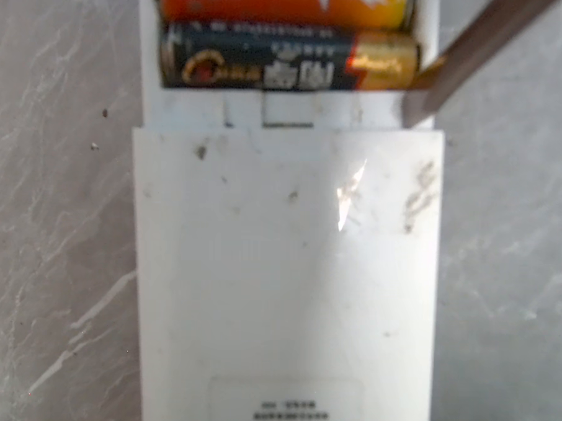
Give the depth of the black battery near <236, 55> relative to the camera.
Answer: 7.1 centimetres.
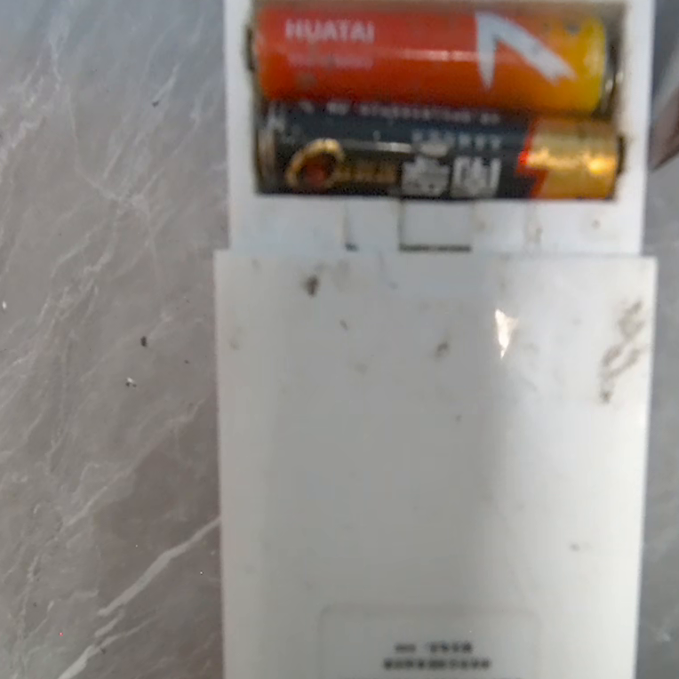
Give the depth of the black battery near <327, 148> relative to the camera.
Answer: 7.1 centimetres.
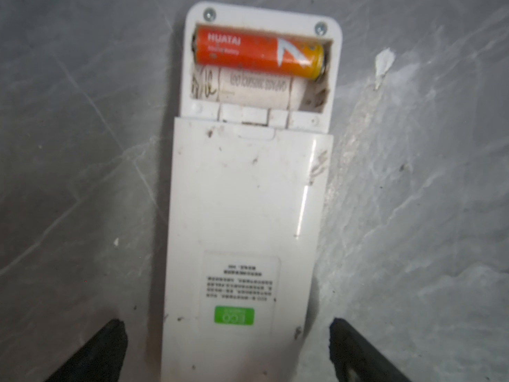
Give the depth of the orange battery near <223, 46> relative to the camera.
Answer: 7.8 centimetres.
